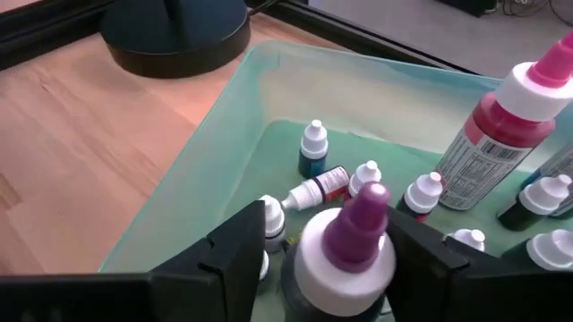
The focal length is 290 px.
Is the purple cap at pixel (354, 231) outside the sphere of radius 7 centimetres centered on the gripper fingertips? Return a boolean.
False
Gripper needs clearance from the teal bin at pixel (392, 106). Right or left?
left
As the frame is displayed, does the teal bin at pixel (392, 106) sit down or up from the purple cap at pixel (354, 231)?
up
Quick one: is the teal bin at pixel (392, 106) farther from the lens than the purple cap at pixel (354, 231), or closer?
farther
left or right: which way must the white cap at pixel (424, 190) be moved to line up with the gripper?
left
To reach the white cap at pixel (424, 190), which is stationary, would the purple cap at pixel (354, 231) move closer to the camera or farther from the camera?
farther
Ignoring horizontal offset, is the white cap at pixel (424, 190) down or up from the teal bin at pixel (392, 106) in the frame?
down
